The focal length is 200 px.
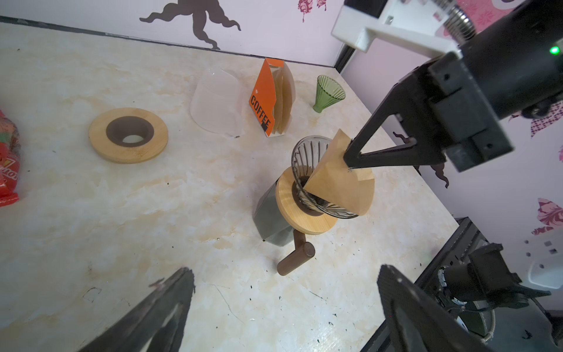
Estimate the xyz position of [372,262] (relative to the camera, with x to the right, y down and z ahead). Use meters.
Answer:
(0.179, 0.180, 0.399)

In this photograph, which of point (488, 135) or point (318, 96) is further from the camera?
point (318, 96)

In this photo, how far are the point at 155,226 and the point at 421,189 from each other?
0.70 meters

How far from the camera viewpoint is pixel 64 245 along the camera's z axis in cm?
23.1

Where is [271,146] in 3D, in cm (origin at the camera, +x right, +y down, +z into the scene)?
(-3.0, -4.7, 45.5)

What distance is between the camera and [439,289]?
413mm

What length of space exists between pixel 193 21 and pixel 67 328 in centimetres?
61.0

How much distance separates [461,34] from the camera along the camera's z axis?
0.461ft

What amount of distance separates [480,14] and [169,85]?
0.83 meters

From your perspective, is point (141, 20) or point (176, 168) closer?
point (176, 168)

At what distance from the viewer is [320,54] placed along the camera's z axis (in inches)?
32.51

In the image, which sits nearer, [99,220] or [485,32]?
[485,32]

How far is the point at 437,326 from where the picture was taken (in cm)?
6.1

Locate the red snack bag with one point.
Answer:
[8, 161]

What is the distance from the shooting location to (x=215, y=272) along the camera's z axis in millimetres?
279

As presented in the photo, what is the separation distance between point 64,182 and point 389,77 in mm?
918

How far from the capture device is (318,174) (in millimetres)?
217

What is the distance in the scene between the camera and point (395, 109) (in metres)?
0.15
